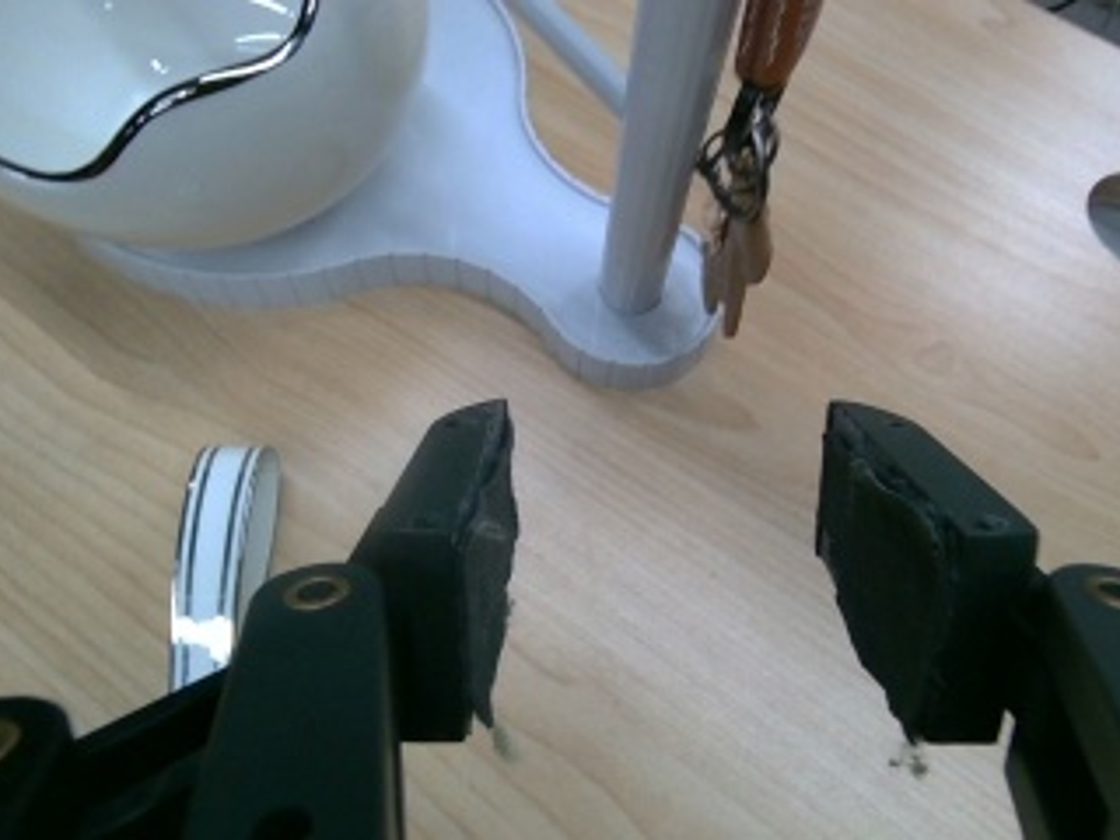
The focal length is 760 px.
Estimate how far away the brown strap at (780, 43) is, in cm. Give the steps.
True size ≈ 1.2 cm
Opposite edges: (738, 38), (804, 47)
Size in pixels = √((804 - 738)² + (47 - 38)²) = 67 px
Distance = focal length × true size / size in pixels = 760 × 1.2 / 67 = 13.6 cm
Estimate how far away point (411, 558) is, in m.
0.075
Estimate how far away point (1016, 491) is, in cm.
22.9
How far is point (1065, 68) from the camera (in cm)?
30.7
